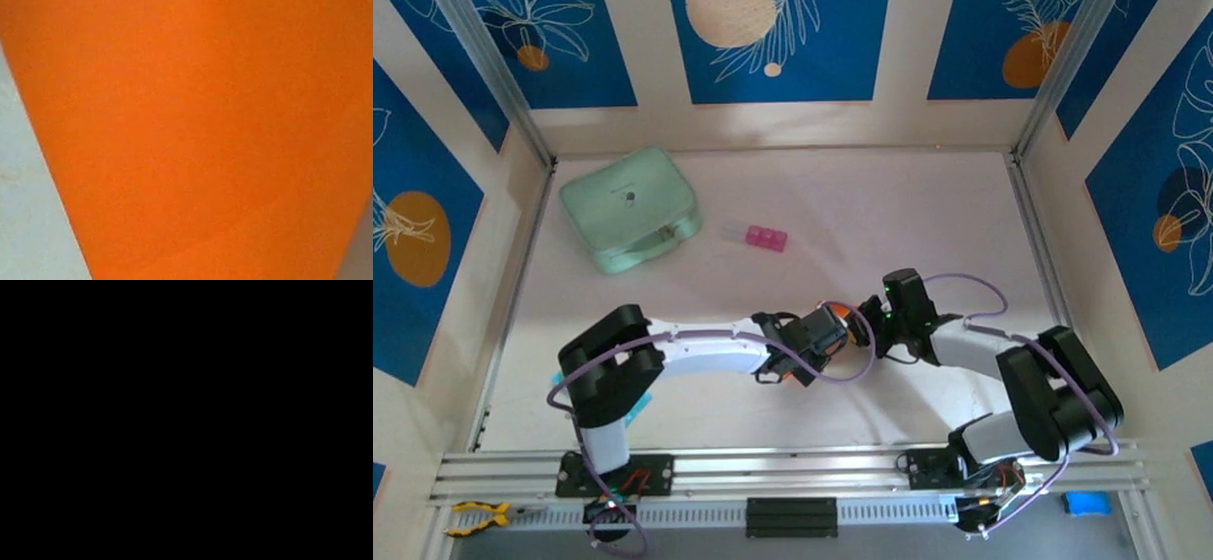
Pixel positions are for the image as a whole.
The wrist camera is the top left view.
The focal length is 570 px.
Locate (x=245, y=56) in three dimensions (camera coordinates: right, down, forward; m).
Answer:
(0.011, -0.015, 0.103)

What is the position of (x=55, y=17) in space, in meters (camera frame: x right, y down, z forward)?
(-0.026, -0.024, 0.119)

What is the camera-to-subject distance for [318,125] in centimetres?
9.9

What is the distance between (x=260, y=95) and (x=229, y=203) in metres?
0.02

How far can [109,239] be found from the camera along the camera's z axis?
11.4 cm

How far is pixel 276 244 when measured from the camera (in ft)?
0.32

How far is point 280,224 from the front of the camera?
0.325 feet

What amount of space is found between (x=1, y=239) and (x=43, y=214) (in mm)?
11

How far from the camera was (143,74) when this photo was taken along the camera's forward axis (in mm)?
112

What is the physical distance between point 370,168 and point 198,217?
0.03 metres

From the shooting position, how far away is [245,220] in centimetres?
10.2

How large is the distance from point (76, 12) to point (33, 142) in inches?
1.10

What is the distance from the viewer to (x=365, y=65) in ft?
0.32

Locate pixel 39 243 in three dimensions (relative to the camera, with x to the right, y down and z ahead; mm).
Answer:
(-31, 22, 120)

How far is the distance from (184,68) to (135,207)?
0.093 feet

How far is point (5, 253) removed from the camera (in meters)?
0.12

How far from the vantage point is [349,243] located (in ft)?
0.31

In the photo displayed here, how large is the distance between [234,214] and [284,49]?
1.22 inches
